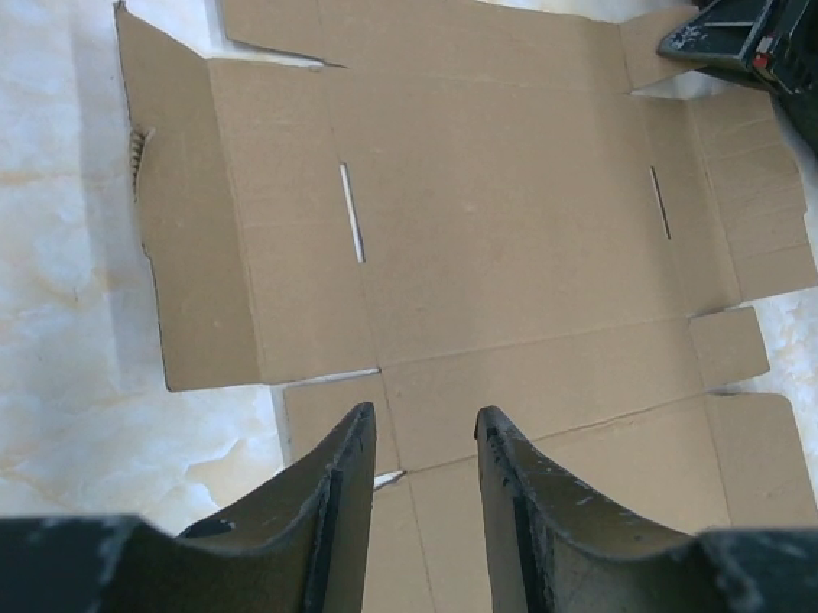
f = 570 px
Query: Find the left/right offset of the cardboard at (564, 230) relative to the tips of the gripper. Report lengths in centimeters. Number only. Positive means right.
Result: 9.0
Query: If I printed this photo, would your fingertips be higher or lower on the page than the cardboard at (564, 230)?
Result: lower
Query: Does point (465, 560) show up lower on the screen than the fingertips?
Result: yes
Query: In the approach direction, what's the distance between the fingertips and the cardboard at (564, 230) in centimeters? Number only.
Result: 23.4
